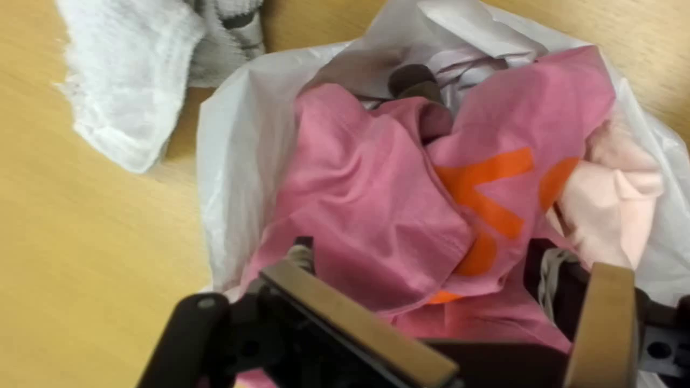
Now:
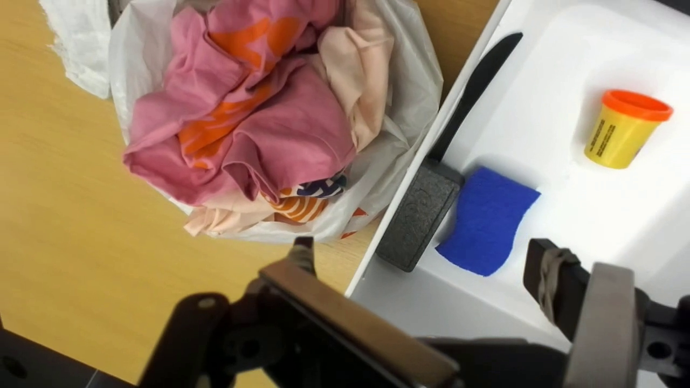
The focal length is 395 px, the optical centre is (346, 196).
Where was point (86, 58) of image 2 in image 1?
[124, 120]
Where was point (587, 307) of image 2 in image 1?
on the gripper
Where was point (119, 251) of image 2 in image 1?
[100, 358]
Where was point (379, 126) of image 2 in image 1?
hidden
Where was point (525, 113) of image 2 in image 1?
out of view
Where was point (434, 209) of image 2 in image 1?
out of view
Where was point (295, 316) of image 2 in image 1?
on the gripper
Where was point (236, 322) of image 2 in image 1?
on the gripper
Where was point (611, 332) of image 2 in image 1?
on the gripper
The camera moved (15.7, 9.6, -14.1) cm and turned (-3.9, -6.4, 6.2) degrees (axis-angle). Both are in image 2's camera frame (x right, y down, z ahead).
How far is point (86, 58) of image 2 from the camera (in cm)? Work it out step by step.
Same point in image 1: (124, 120)
Lens distortion: small
Without the rotation = (124, 120) rotated by (3.9, 6.4, -6.2) degrees = (168, 118)
Disparity in x = 168 − 86 = 82 px
Pixels from centre = 168 − 346 = -178 px
Depth = (focal length × move right − pixels from centre × move ahead) ÷ disparity = (395 × 15.7 − (-178) × (-14.1)) ÷ 82 = (6201.5 − 2509.8) ÷ 82 = 3691.7 ÷ 82 = 45.0 cm
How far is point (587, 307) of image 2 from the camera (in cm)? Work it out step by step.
Same point in image 1: it moves with the camera, so can't triangulate
Depth ≈ 10.0 cm
